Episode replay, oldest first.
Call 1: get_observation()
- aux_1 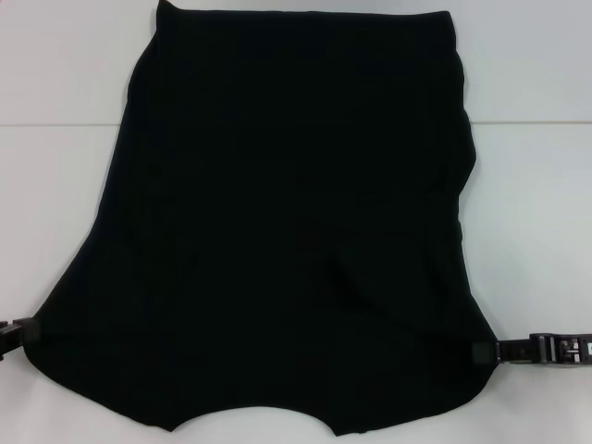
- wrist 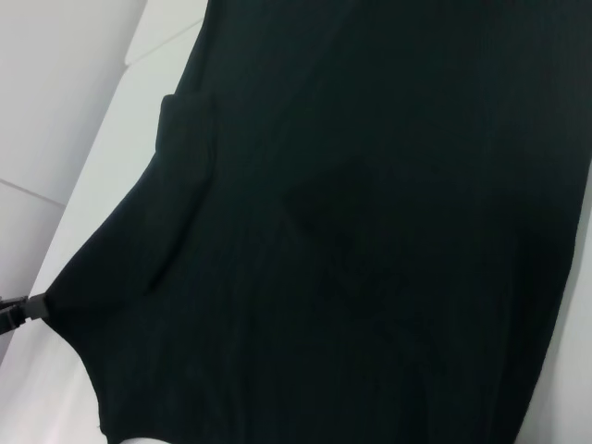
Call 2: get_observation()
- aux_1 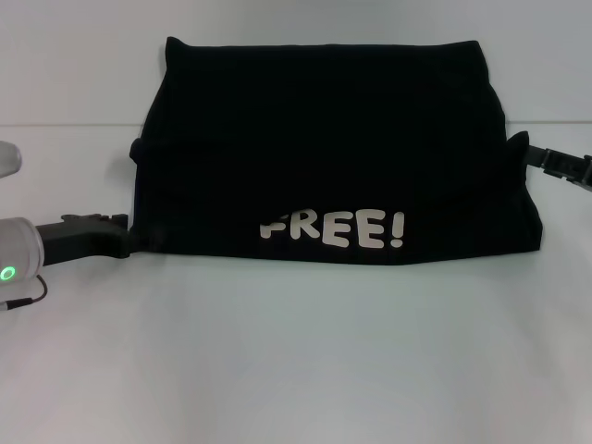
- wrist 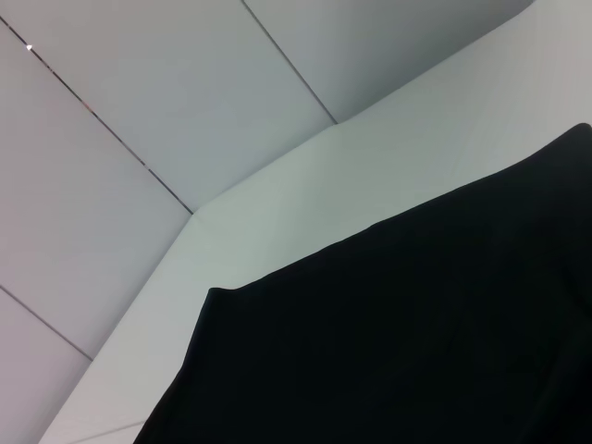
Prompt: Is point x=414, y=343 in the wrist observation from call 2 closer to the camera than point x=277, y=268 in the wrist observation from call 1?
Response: no

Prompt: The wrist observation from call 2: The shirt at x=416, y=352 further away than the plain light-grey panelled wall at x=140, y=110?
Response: no

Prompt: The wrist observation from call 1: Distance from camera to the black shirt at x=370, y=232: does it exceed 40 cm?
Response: no

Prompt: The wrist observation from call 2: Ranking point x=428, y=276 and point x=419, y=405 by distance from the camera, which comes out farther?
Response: point x=428, y=276

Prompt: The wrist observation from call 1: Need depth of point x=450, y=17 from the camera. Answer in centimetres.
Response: 31.3 cm

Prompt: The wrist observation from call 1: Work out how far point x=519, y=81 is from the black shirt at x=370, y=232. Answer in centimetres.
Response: 10.2 cm

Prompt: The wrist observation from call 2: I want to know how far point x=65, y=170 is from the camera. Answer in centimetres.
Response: 101.9 cm

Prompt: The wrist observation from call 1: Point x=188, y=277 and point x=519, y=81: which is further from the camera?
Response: point x=188, y=277

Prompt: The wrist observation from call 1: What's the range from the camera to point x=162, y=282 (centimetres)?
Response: 45.5 cm

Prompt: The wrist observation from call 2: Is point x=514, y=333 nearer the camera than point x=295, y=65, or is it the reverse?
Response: point x=514, y=333

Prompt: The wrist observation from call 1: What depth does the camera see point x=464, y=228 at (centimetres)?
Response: 25.5 cm

